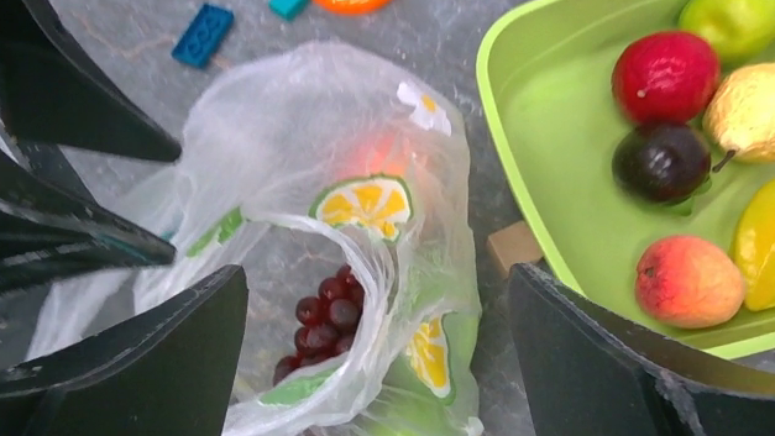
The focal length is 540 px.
Measured horizontally, which is nearer the left border of the photo: the small wooden block at pixel x=513, y=247 or the pear at pixel x=764, y=111? Format: JSON
Answer:
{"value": "the small wooden block"}
If a pan meant to centre the green fruit at pixel x=736, y=14 went the wrong way, which edge of the view would the green fruit at pixel x=736, y=14 drift toward, right or left? Format: JSON
Answer:
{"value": "right"}
Suppose the picture were reflected as in a mirror. Where would the gripper sit relative to the green fruit at pixel x=736, y=14, left or right? Format: JSON
Answer:
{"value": "right"}
Say the small wooden block at pixel x=513, y=247 is blown rightward. Does it drift toward the middle or the edge of the image? Format: JSON
Answer:
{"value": "the edge"}
A vertical line starts at the photo's centre and slides sideways. To reach a side edge without ever crossing the red apple at pixel x=666, y=69, which way should it slide, left or right? Format: JSON
Answer:
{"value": "left"}
